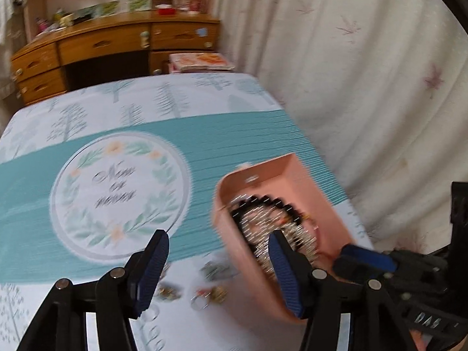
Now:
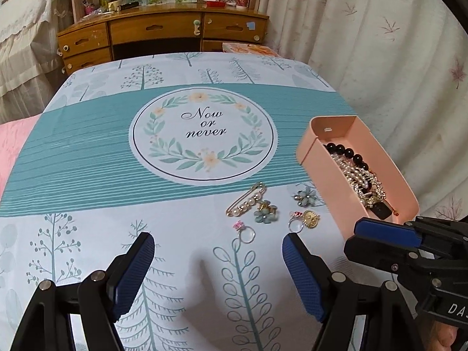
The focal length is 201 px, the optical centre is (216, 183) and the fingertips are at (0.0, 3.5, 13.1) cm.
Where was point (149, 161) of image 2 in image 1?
[66, 236]
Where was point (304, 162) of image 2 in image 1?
[218, 225]
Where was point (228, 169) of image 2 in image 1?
[133, 244]
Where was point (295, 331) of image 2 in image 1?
out of view
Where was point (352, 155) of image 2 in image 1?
[283, 206]
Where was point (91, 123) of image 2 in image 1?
[22, 189]
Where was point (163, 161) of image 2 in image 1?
[77, 236]
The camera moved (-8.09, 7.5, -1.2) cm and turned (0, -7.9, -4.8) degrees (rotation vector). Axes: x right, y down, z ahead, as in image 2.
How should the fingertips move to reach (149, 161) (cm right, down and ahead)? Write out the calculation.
Match in image 1: (66, 236)
Lens distortion: too large to triangulate
Estimated depth ≈ 22.0 cm
Right of the camera ≈ -7.6 cm
Down from the camera ≈ -2.6 cm
From the fingertips = (right, down, depth) - fingertips = (-7.6, -2.6, 22.0) - (0.0, 3.5, 13.1) = (-7.6, -6.1, 8.9) cm
Would closing now pinch that exact spot? no
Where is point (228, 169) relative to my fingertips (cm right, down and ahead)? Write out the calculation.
Match in image 1: (133, 244)
Lens distortion: too large to triangulate
Estimated depth ≈ 22.1 cm
Right of the camera = (x - centre x) * depth / focal length = (228 - 216) * 22.1 / 201 = 1.3 cm
Down from the camera = (y - centre y) * depth / focal length = (169 - 183) * 22.1 / 201 = -1.5 cm
From the fingertips = (right, down, depth) - fingertips = (1.3, -1.5, 22.1) - (0.0, 3.5, 13.1) = (1.3, -5.0, 9.0) cm
Would closing now pinch that exact spot? no
